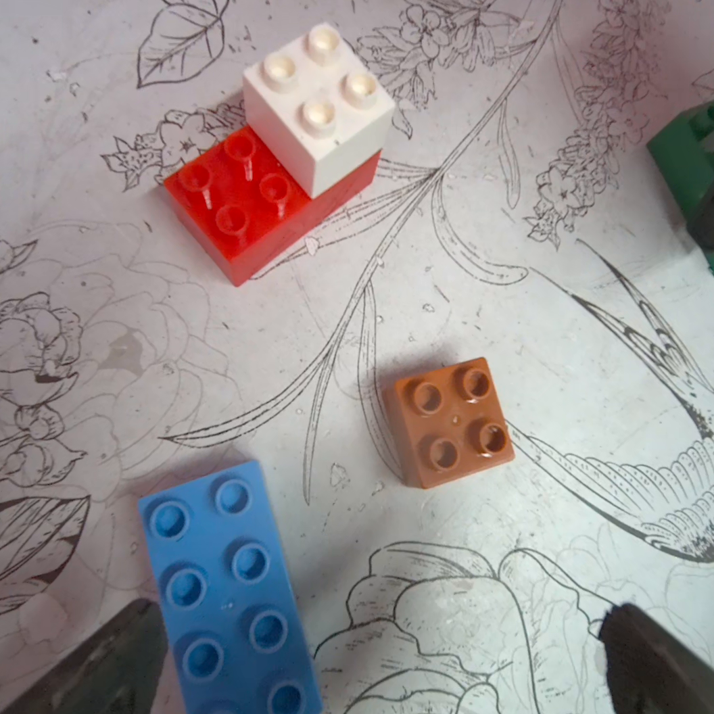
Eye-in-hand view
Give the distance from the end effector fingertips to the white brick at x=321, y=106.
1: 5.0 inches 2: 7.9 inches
1: 5.0 inches
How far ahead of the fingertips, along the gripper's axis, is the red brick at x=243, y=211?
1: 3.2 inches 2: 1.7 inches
1: 3.2 inches
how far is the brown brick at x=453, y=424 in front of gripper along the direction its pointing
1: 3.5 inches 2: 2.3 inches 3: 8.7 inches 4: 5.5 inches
2: 2.3 inches
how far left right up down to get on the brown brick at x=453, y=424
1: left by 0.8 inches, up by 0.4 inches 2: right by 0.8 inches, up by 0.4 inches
2: right by 0.8 inches, up by 0.4 inches
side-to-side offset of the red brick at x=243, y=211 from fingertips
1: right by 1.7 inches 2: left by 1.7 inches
2: left by 1.7 inches
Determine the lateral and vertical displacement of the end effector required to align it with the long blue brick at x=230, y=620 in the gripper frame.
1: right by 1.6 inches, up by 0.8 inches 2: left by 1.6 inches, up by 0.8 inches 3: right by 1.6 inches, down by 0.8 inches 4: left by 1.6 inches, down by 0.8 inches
4: left by 1.6 inches, down by 0.8 inches
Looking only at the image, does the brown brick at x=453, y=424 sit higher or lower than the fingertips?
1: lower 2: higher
2: higher
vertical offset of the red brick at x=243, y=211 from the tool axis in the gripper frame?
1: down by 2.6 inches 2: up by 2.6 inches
2: up by 2.6 inches
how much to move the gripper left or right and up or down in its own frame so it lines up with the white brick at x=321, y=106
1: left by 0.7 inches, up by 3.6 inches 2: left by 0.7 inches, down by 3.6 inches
1: left by 0.7 inches, up by 3.6 inches
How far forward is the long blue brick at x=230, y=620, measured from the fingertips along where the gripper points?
0.7 inches.
